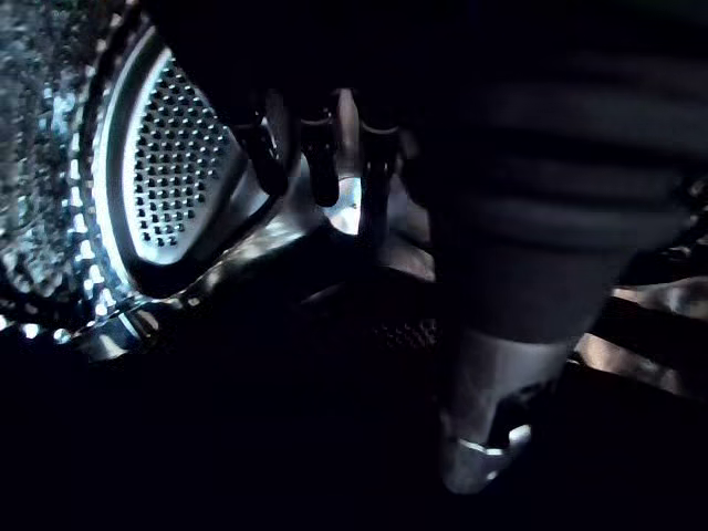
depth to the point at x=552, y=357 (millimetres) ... 67
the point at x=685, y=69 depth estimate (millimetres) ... 35
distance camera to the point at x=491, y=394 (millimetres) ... 72
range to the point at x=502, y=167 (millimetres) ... 45
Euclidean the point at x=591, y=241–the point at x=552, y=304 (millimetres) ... 15
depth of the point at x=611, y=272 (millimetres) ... 61
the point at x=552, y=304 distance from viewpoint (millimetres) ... 61
